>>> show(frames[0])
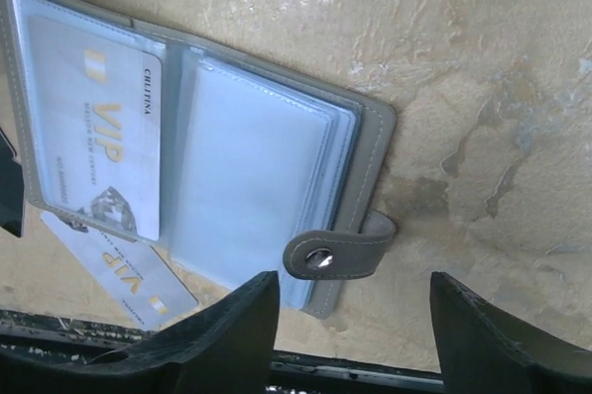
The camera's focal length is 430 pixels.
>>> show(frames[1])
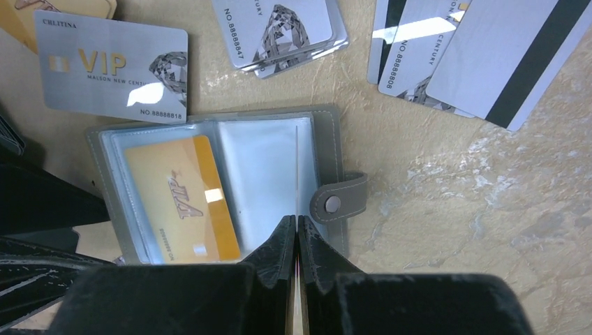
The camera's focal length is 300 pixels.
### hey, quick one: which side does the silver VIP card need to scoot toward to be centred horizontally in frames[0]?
right

